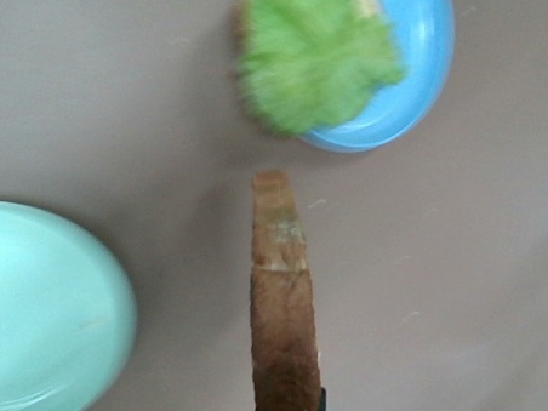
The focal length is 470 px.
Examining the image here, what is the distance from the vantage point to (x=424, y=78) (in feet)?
1.528

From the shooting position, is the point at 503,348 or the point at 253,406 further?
the point at 503,348

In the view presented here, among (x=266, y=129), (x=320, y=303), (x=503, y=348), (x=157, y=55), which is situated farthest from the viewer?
(x=503, y=348)

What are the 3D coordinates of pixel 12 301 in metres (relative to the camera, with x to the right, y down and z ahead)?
(-0.212, 0.079, 0.401)

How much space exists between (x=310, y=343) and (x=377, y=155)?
38.7 centimetres

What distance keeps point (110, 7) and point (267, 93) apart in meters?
0.138

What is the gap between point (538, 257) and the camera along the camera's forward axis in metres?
0.576

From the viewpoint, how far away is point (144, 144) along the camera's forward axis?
1.366ft

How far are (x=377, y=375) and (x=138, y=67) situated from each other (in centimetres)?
41.4

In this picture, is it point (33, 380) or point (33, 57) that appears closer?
point (33, 57)

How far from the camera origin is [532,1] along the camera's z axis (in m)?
0.496

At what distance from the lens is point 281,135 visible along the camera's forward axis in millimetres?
449

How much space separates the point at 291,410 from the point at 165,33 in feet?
1.177

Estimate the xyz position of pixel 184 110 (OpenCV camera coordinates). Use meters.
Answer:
(-0.076, -0.081, 0.421)

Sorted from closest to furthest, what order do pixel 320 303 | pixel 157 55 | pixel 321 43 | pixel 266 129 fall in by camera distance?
pixel 321 43, pixel 157 55, pixel 266 129, pixel 320 303

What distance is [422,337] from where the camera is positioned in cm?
54.7

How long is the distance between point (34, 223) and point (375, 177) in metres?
0.314

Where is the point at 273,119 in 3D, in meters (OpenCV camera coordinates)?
(0.000, -0.071, 0.399)

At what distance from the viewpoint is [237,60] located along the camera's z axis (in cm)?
42.5

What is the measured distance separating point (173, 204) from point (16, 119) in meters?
0.135

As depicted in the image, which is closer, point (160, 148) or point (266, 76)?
point (266, 76)

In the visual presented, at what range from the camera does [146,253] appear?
1.415 feet

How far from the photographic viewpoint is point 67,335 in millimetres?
419
